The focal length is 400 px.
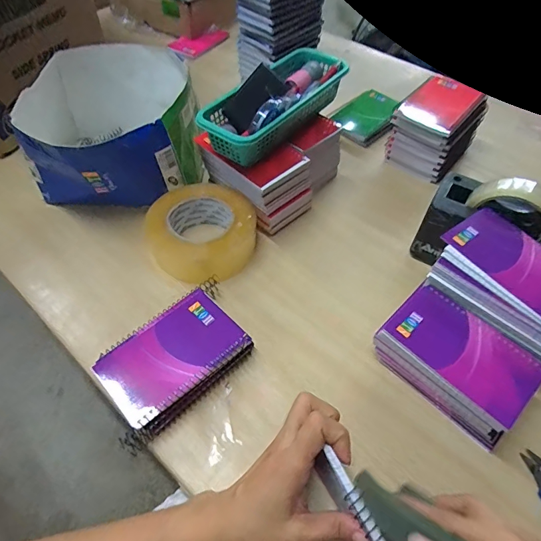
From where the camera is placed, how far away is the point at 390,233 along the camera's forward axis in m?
0.56

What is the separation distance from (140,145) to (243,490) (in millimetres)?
386

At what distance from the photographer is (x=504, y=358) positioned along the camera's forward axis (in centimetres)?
37.0

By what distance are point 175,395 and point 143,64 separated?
52.5cm

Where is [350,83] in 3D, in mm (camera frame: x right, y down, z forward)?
(165, -385, 814)

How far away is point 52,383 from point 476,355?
4.536 ft

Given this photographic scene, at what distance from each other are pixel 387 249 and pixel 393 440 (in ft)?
0.82

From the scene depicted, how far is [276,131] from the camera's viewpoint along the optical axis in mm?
483

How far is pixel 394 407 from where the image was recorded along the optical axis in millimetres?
401

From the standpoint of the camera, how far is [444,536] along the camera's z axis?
24.8 centimetres

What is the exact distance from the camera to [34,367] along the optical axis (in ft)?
4.68

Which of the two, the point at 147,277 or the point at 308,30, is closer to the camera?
the point at 147,277

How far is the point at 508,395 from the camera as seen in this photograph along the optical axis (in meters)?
0.35

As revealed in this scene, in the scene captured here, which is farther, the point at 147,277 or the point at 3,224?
the point at 3,224

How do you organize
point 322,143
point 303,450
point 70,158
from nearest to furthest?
point 303,450 → point 70,158 → point 322,143

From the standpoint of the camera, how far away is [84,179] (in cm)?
51.0

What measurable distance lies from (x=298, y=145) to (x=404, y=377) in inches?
12.52

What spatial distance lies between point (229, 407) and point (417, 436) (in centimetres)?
18.6

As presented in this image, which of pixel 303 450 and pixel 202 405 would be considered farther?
pixel 202 405

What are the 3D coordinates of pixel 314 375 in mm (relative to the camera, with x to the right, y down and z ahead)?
(47, 111, 421)

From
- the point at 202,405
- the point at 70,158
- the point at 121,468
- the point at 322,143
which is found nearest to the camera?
the point at 202,405

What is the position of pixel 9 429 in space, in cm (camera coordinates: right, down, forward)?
(-85.7, 52.0, 130.1)

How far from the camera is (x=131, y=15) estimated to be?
3.160ft
